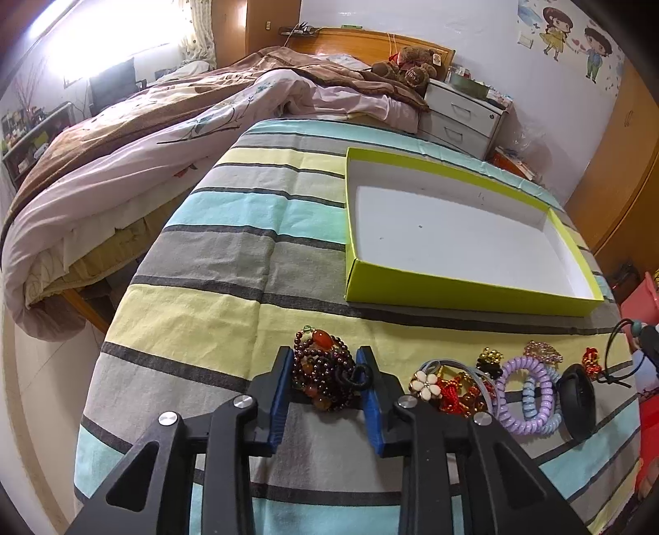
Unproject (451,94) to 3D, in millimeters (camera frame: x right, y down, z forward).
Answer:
(592, -925, 830)

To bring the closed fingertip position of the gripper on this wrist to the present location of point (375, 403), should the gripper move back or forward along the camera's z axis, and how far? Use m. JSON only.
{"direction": "back", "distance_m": 0.050}

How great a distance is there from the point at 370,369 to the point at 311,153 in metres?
0.25

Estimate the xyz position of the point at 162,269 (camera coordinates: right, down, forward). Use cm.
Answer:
(-11.0, -1.2, 14.4)

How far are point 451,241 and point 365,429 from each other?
16.2 cm

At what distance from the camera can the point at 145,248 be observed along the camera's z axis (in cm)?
48.3

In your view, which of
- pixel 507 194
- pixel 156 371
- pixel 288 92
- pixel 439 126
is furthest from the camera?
pixel 439 126

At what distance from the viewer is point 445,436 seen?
0.07m

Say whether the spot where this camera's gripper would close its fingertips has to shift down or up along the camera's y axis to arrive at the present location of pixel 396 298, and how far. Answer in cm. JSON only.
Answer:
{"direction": "up", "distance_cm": 2.9}

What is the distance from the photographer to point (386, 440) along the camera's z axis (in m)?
0.07

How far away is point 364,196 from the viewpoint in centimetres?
21.4

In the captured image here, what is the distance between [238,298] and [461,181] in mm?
244

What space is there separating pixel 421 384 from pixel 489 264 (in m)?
0.14

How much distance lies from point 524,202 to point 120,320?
41.1 centimetres

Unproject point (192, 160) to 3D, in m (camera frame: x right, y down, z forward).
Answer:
(-0.298, -0.284, 0.453)

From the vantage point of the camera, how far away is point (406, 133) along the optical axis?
1.07m

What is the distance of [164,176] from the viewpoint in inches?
16.27

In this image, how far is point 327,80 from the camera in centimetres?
71.8

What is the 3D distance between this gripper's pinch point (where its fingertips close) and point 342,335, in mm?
13

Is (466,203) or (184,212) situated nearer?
(184,212)

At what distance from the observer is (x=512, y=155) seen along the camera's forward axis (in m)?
1.05

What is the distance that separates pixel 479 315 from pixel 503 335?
0.99 inches

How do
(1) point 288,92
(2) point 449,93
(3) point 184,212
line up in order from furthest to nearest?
(2) point 449,93, (1) point 288,92, (3) point 184,212

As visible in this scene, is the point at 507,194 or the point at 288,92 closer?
the point at 507,194

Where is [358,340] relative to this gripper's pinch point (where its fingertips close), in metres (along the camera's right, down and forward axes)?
(0.018, -0.006, 0.004)

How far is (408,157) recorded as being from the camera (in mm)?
214

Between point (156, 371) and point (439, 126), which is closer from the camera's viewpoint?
point (156, 371)
